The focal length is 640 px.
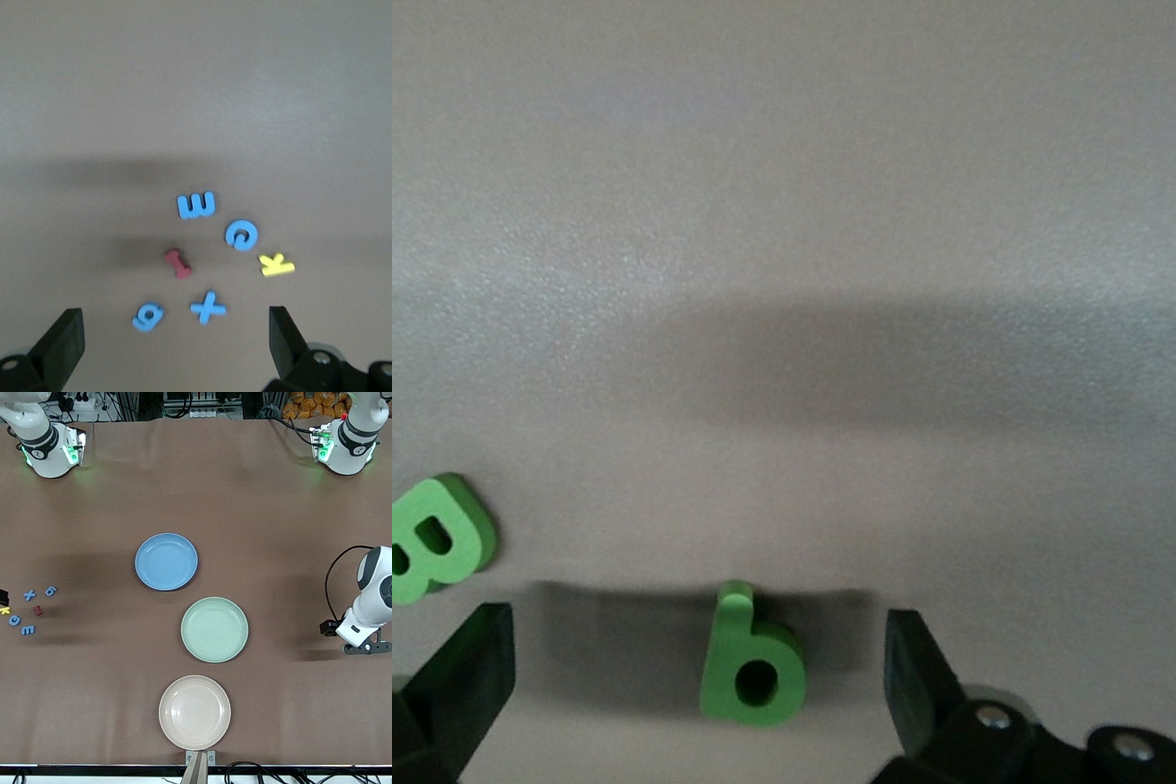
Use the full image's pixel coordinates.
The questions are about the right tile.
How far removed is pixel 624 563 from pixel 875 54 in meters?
0.135

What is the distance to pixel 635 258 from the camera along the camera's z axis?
0.486 ft

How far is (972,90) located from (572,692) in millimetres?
176

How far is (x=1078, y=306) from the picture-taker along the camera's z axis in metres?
0.153

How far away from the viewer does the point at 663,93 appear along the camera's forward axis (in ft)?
0.475

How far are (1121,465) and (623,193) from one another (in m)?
0.135

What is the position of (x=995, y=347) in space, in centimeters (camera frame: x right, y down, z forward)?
(5.0, -1.1, 15.3)

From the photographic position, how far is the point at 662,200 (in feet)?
0.483

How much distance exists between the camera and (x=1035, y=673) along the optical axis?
16.2cm

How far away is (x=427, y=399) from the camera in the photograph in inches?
5.91

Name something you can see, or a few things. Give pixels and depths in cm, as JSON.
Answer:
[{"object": "green p-shaped letter", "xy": [752, 661], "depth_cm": 15.9}]

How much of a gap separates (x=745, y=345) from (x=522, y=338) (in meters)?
0.054

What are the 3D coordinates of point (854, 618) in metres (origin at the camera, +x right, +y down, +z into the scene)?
(0.018, 0.057, 0.159)

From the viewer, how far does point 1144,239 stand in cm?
15.2

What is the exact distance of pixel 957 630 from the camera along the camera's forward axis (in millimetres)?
160
